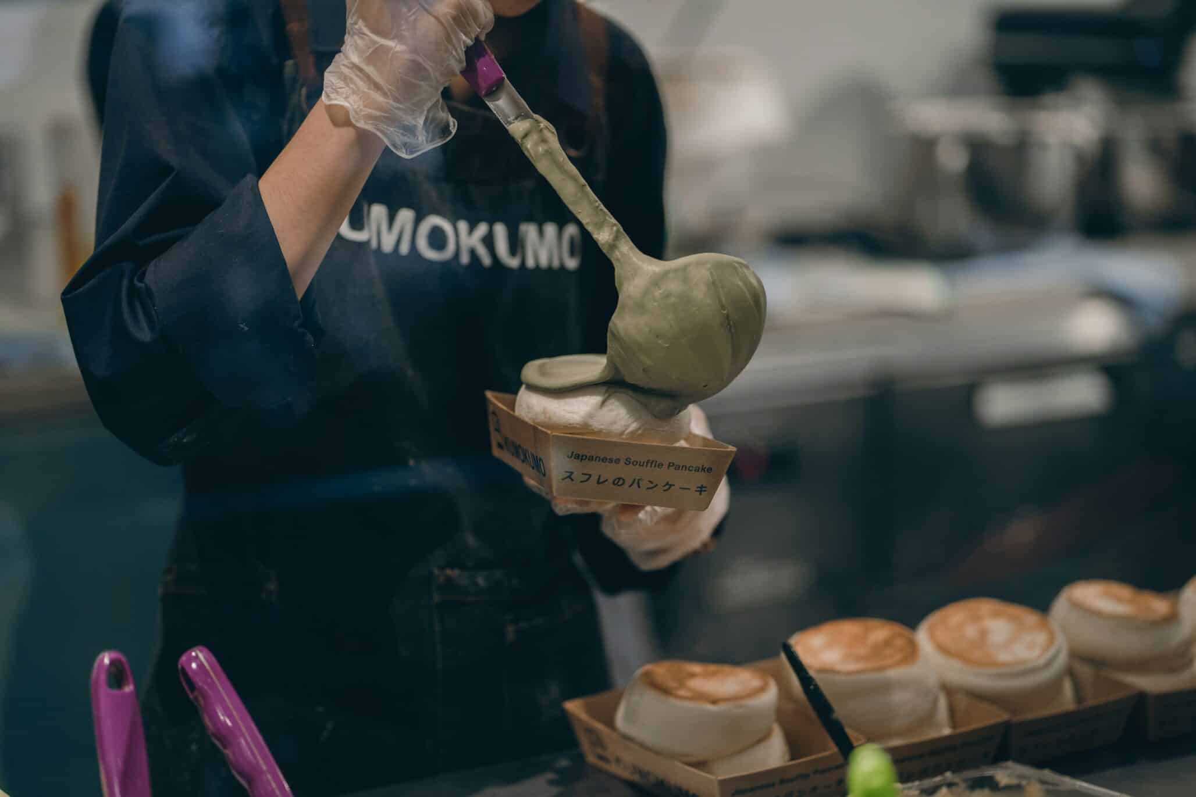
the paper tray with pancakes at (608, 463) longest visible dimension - 134 mm
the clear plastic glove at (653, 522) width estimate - 118 mm
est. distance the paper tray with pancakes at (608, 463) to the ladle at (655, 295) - 100 mm
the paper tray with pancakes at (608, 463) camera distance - 1054 mm
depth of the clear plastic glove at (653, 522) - 1177 mm
